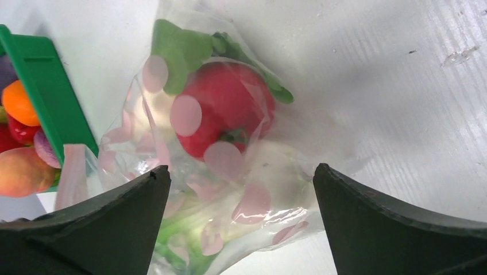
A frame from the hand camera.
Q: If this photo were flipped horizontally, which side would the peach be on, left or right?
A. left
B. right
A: B
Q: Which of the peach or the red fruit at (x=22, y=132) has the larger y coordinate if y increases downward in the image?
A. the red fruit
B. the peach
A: B
